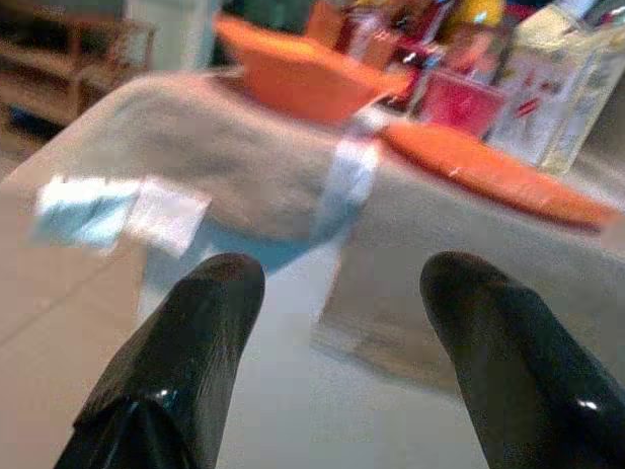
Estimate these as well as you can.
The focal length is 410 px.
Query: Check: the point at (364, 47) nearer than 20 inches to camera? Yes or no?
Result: no
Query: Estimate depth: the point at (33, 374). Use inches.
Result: 34.8 inches
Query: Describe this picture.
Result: A blurry, tilted view past two dark gripper fingers shows a pale surface with greyish-brown cloth on it, orange objects and a cluster of colourful items behind, and a tan floor at the left.
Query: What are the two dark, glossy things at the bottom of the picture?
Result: They look like the fingers of the gripper.
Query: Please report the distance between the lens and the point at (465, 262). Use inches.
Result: 3.6 inches
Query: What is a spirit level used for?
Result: It is used to check whether a surface is level or upright.
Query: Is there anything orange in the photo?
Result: Yes, there are orange objects near the top.
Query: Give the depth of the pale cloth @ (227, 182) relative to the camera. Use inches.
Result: 14.0 inches
